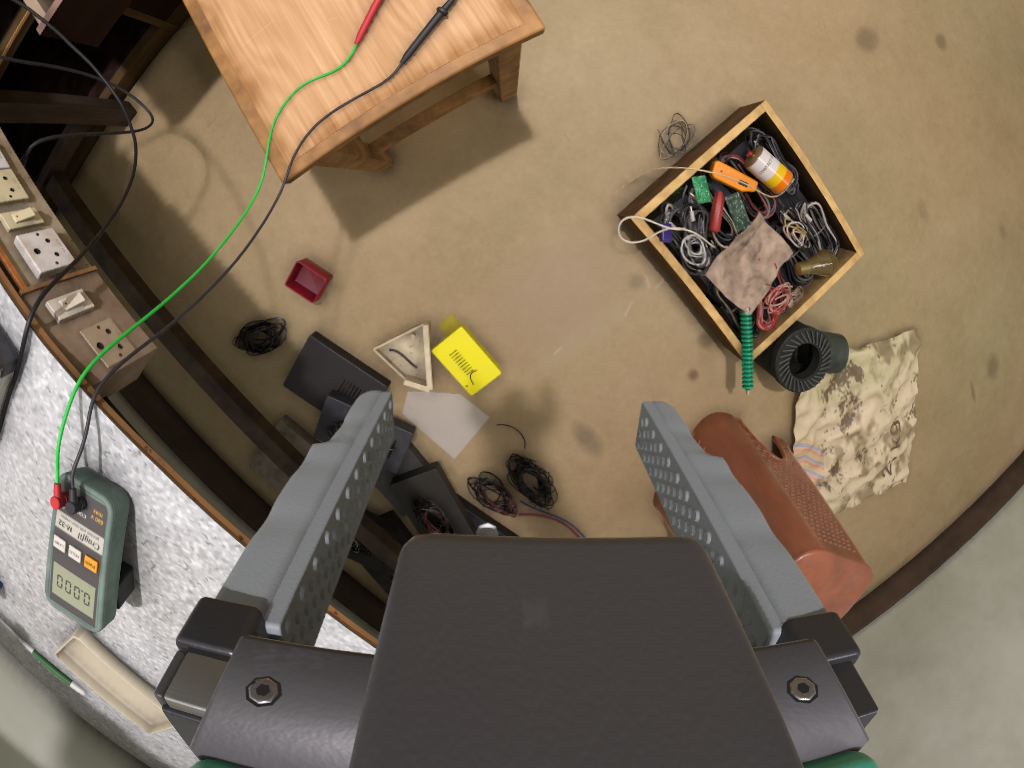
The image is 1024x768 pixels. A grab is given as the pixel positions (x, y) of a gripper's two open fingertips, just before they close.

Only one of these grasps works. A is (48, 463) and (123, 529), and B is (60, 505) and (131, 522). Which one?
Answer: B

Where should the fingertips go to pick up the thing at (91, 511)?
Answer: [[58, 488], [133, 535]]

